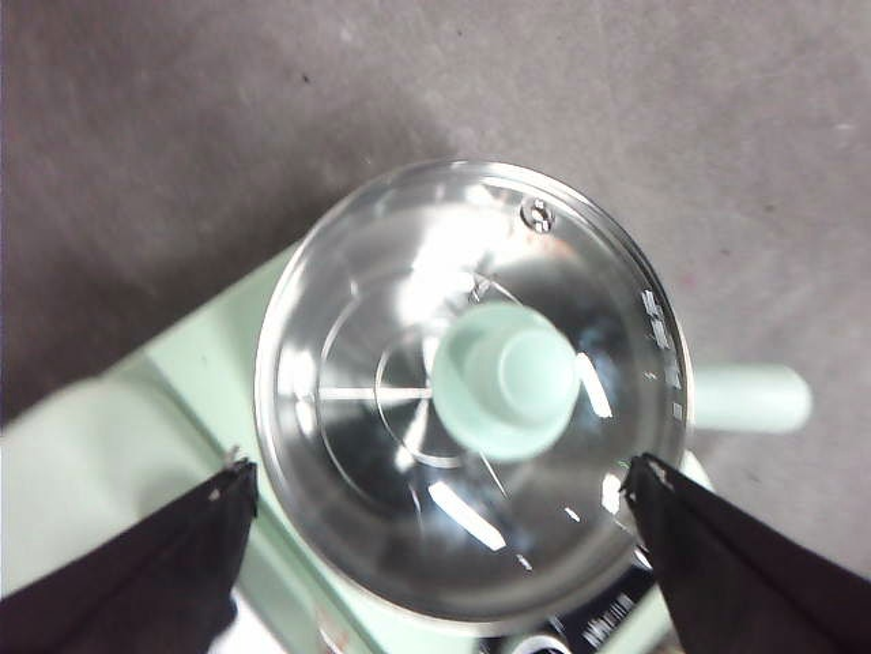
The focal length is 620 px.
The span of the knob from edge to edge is 47 mm.
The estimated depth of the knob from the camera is 172 mm.
